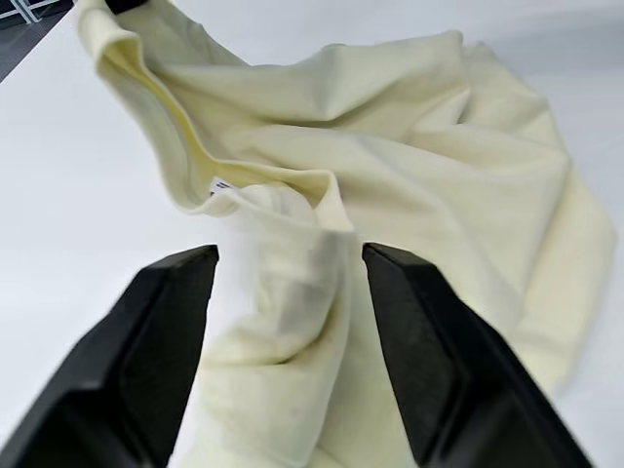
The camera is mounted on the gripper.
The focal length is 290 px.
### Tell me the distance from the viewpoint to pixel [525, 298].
5.7 inches

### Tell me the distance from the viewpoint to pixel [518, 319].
5.5 inches

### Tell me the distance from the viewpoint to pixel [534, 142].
6.8 inches

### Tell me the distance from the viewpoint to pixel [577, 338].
5.2 inches

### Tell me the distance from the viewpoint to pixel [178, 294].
2.8 inches

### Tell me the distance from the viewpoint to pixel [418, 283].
2.6 inches

